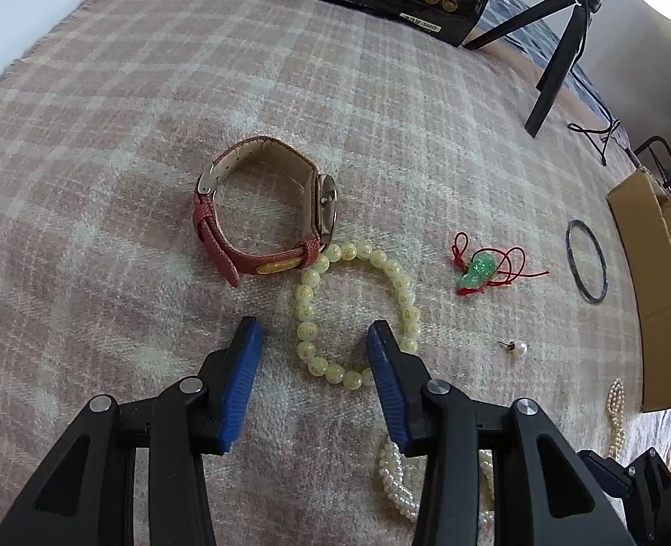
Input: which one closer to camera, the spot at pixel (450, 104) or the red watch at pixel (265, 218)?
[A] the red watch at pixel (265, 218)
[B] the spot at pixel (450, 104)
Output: A
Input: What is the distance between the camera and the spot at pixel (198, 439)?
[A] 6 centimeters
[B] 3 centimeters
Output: A
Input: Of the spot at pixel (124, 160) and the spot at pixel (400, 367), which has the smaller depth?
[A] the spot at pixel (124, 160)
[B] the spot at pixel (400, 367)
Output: B
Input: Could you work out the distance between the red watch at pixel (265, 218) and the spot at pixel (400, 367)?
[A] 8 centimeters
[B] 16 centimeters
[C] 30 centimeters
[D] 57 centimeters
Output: A
